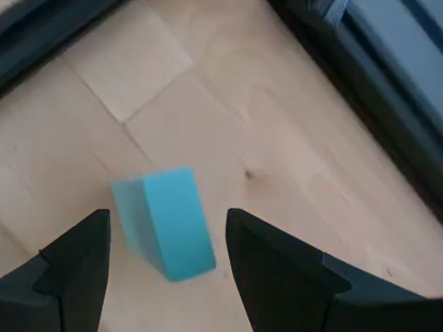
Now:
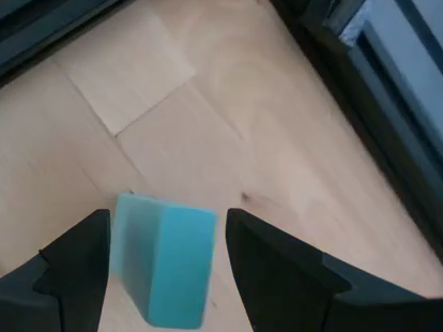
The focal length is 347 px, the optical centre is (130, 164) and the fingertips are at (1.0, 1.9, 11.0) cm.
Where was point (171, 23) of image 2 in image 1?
[169, 18]
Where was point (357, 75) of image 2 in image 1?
[348, 55]
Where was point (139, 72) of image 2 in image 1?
[141, 65]
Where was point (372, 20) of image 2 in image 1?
[356, 0]
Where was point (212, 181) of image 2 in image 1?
[216, 160]
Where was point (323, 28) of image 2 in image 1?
[309, 11]
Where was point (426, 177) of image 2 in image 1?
[425, 149]
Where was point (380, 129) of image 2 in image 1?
[375, 104]
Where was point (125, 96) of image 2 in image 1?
[130, 88]
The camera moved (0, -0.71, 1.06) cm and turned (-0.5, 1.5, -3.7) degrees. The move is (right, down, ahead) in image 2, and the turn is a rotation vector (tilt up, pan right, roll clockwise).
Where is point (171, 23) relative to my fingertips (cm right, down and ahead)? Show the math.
In image 1: (169, 18)
Lens distortion: small
With the camera's turn undone = (169, 18) rotated by (0.5, -1.5, 3.7) degrees = (169, 17)
Disparity in y = 17 - 23 = -6 px, too small to triangulate
Depth: about 14.0 cm
Right of the camera = (x - centre x) * depth / focal length = (171 - 130) * 14.0 / 347 = 1.7 cm
Down from the camera = (y - centre y) * depth / focal length = (23 - 164) * 14.0 / 347 = -5.7 cm
From the fingertips = (right, down, depth) - fingertips = (1.7, -5.7, 14.0) - (1.0, 1.9, 11.0) = (0.7, -7.6, 3.0) cm
Would closing now pinch that exact spot? no
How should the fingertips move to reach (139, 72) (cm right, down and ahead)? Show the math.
In image 1: (141, 65)
Lens distortion: small
With the camera's turn undone = (141, 65) rotated by (0.5, -1.5, 3.7) degrees = (138, 62)
Disparity in y = 62 - 72 = -10 px
Pixels from centre = 62 - 164 = -102 px
Depth = (focal length * move down - pixels from centre * move ahead) / disparity = (347 * (-0.71) - (-102) * 1.06) / (-10) = (-246.37 - (-108.12)) / (-10) = -138.25 / (-10) = 13.8 cm
Right of the camera = (x - centre x) * depth / focal length = (139 - 130) * 13.8 / 347 = 0.4 cm
Down from the camera = (y - centre y) * depth / focal length = (72 - 164) * 13.8 / 347 = -3.7 cm
From the fingertips = (right, down, depth) - fingertips = (0.4, -3.7, 13.8) - (1.0, 1.9, 11.0) = (-0.6, -5.6, 2.8) cm
Would closing now pinch that exact spot? no
